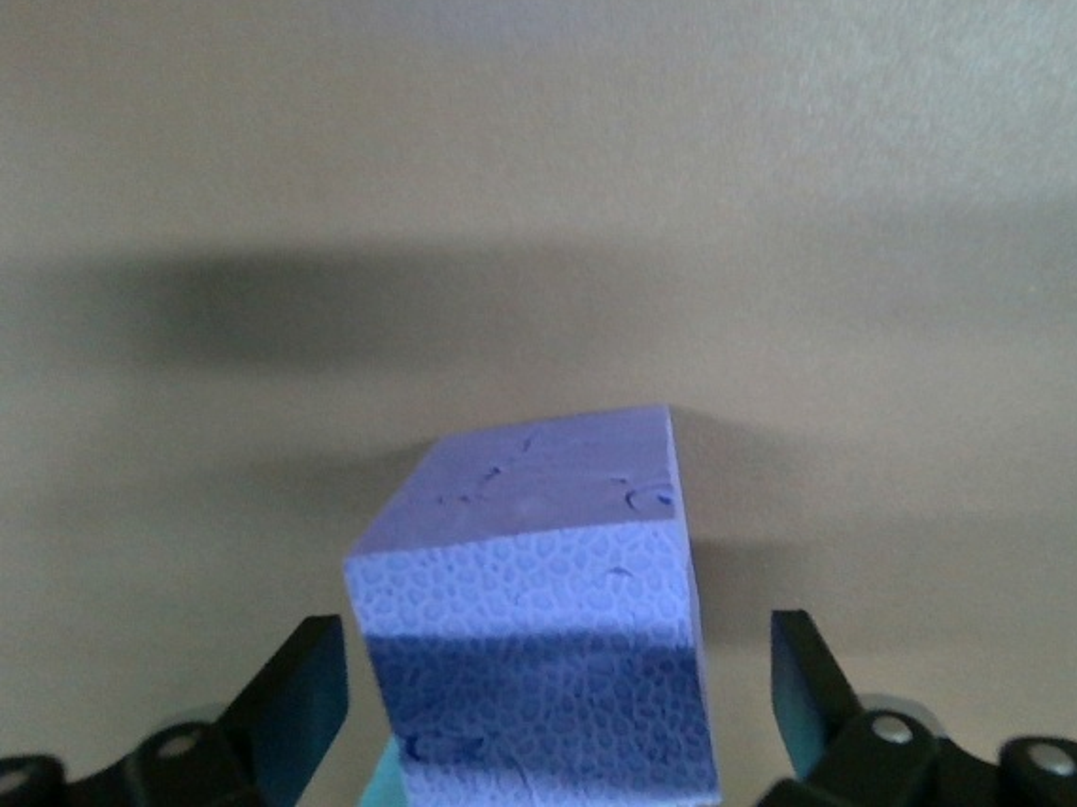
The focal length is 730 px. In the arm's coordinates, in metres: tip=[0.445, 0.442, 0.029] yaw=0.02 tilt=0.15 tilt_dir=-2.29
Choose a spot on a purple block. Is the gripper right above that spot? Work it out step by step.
Purple block: pixel (539, 656)
Where the gripper would land: (561, 622)
Offset right in the image ≈ 0.001 m
Offset up in the image ≈ 0.015 m, after correcting for the viewing angle (in raw pixels, the point is below the landing spot)
Image right, in the arm's axes = (cos(yaw), sin(yaw)) = (cos(0.02), sin(0.02)) = (1.000, 0.020)
Image up, in the arm's axes = (-sin(yaw), cos(yaw)) = (-0.020, 1.000)
Move = offset right × image right + offset up × image up = 0.001 × (1.000, 0.020) + 0.015 × (-0.020, 1.000) = (0.001, 0.015) m
Target = tip + move = (0.445, 0.442) + (0.001, 0.015) = (0.446, 0.457) m
Distance to move = √(0.001² + 0.015²) = 0.015 m
Lined up (within 0.02 m)? 0.015 < 0.02, so yes
